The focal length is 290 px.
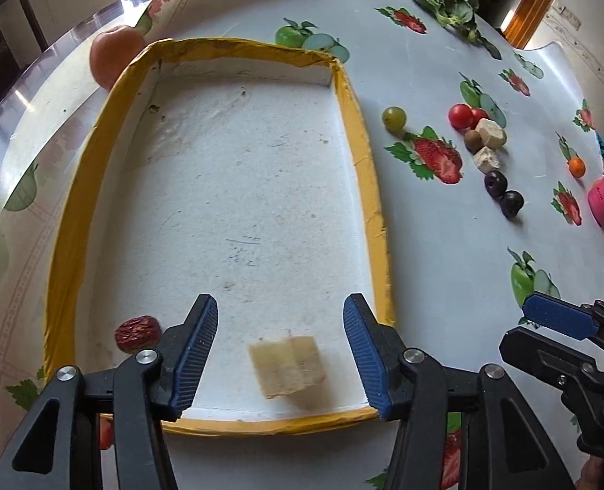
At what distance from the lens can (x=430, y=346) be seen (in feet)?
0.591

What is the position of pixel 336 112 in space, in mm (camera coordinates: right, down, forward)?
(34, -122, 248)

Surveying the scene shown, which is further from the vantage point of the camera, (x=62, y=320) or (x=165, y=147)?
(x=165, y=147)

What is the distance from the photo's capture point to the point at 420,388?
0.067 meters

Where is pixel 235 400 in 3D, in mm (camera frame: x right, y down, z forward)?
(-37, 92, 148)

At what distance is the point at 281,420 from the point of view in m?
0.132

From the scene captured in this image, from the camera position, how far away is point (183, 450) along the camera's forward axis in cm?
13.7

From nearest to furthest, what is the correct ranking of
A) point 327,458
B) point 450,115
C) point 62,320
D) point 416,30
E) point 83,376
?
point 83,376, point 62,320, point 327,458, point 450,115, point 416,30

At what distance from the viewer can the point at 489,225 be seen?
0.772ft

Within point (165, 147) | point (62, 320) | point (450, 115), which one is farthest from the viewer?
point (450, 115)

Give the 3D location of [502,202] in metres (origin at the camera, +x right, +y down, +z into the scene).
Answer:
(0.206, -0.039, 0.241)

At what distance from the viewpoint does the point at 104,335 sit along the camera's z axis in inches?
5.69

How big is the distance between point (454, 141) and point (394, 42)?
0.165 m

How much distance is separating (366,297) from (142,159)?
0.645 feet

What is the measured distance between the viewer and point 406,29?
0.315 metres

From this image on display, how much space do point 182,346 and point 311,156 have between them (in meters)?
0.181

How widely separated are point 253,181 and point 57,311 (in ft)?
0.523

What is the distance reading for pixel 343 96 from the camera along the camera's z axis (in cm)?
22.7

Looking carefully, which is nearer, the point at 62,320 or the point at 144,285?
the point at 62,320

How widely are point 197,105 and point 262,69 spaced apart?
76 mm

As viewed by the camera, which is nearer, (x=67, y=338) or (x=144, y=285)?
(x=67, y=338)

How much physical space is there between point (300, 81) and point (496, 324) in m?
0.288

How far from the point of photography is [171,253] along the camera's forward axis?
0.175 metres
